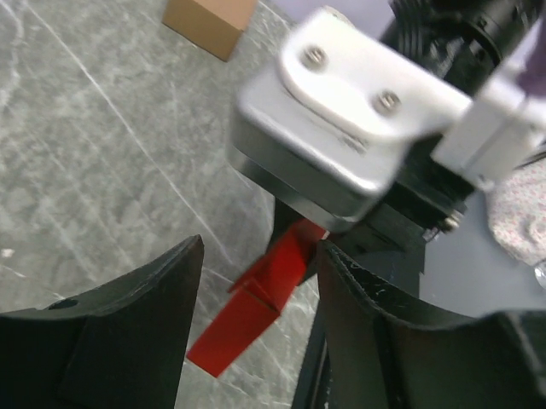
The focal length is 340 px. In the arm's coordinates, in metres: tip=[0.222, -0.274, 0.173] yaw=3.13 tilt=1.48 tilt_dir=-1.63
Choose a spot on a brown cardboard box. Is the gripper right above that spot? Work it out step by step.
Brown cardboard box: pixel (213, 25)
Where the gripper would land: (258, 246)
Offset right in the picture ≈ -0.022 m
Offset up in the picture ≈ 0.348 m
Picture right, in the arm's axes = (cos(yaw), sin(yaw)) = (cos(3.13), sin(3.13)) = (-1.000, 0.012)
Picture up, in the arm's axes = (-sin(yaw), cos(yaw)) = (-0.012, -1.000)
Move = offset right · picture right + offset up · picture up = -0.022 · (-1.000, 0.012) + 0.348 · (-0.012, -1.000) = (0.018, -0.348) m
New position = tip + move = (0.222, -0.274) + (0.018, -0.348) = (0.240, -0.622) m
Length of the move = √(0.018² + (-0.348)²) = 0.348 m
Lined up (within 0.02 m)? 0.348 ≥ 0.02, so no
